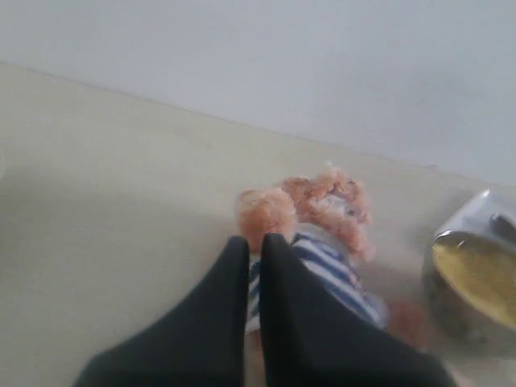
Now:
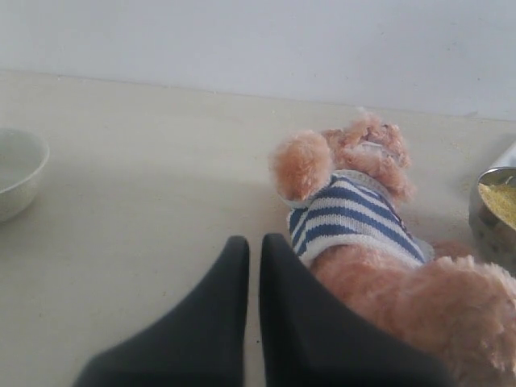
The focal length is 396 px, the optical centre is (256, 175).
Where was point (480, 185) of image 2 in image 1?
[434, 247]
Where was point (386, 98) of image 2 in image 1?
[354, 142]
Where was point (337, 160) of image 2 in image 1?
[301, 212]
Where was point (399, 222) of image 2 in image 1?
[356, 284]
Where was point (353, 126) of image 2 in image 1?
[320, 179]
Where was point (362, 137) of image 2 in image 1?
[327, 192]
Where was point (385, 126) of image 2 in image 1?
[350, 182]
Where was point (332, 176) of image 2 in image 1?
[295, 234]
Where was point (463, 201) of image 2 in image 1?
[417, 255]
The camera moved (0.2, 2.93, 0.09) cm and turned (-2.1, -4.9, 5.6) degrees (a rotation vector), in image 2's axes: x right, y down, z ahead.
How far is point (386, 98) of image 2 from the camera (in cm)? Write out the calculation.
Same point in image 1: (354, 142)
Lens distortion: small
Without the rotation = (354, 142) rotated by (2.1, 4.9, -5.6) degrees = (387, 115)
Disparity in y = 115 - 98 = 17 px
Pixels from centre = 115 - 175 = -60 px
Depth = (focal length * move down - pixels from centre * move ahead) / disparity = (396 * 2.93 - (-60) * 0.09) / 17 = (1160.28 - (-5.4)) / 17 = 1165.68 / 17 = 68.6 cm
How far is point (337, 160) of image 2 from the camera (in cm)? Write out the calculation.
Same point in image 1: (301, 212)
Lens distortion: small
Without the rotation = (301, 212) rotated by (2.1, 4.9, -5.6) degrees = (338, 192)
Disparity in y = 192 - 160 = 32 px
Pixels from centre = 192 - 175 = 17 px
Depth = (focal length * move down - pixels from centre * move ahead) / disparity = (396 * 2.93 - 17 * 0.09) / 32 = (1160.28 - 1.53) / 32 = 1158.75 / 32 = 36.2 cm
